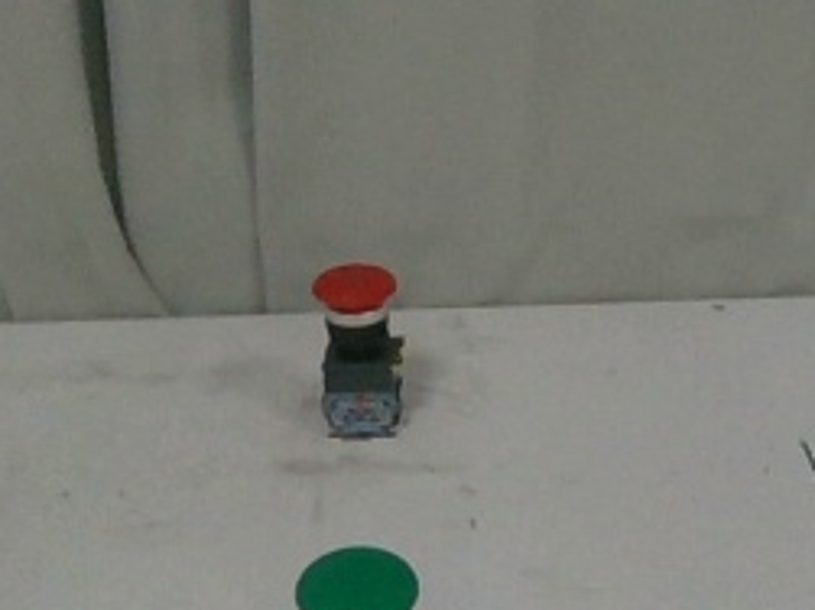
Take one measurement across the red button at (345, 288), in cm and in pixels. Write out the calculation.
Real size ≈ 3.7 cm
Edge pixels: (313, 288), (394, 288)
Apparent size = 394 - 313 = 81 px
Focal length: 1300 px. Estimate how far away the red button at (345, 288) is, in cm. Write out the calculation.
Depth = focal length · real size / apparent size = 1300 · 3.7 / 81 = 59.4 cm
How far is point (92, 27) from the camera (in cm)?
60.9
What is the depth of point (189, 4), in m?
0.598
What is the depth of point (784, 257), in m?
0.697
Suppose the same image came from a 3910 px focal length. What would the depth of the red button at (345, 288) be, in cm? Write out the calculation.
Depth = focal length · real size / apparent size = 3910 · 3.7 / 81 = 178.6 cm
